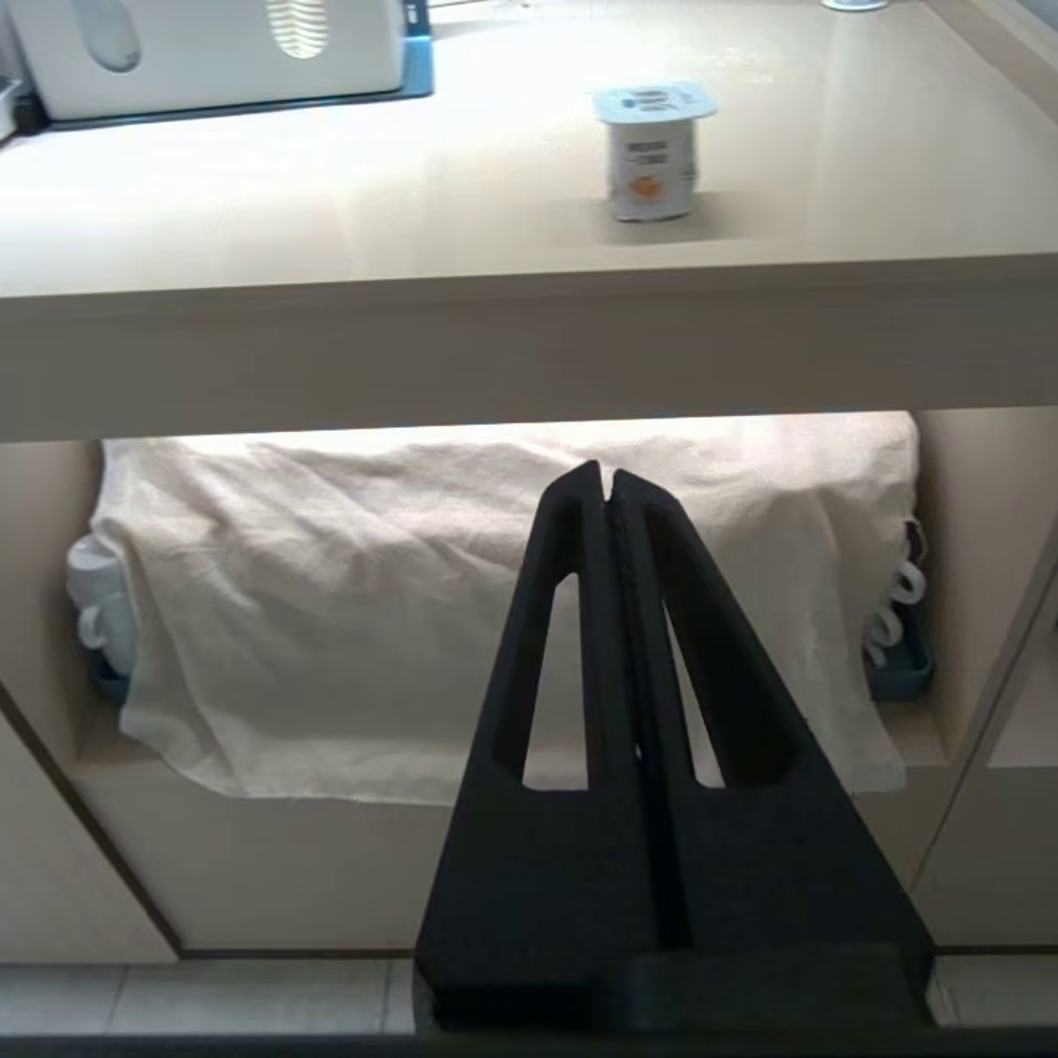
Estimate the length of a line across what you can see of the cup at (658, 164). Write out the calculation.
Actual span ≈ 7.3 cm
Edges: (651, 84), (663, 219)
Span in the image = √((663 − 651)² + (219 − 84)²) = 136 px
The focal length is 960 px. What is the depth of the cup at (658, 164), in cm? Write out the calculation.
Depth = focal length × actual span ÷ span in the image = 960 × 7.3 ÷ 136 = 51.5 cm
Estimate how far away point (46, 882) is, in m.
0.993
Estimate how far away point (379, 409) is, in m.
0.583
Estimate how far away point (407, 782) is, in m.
0.872
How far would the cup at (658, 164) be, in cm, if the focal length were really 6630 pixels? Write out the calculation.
Depth = focal length × actual span ÷ span in the image = 6630 × 7.3 ÷ 136 = 355.9 cm
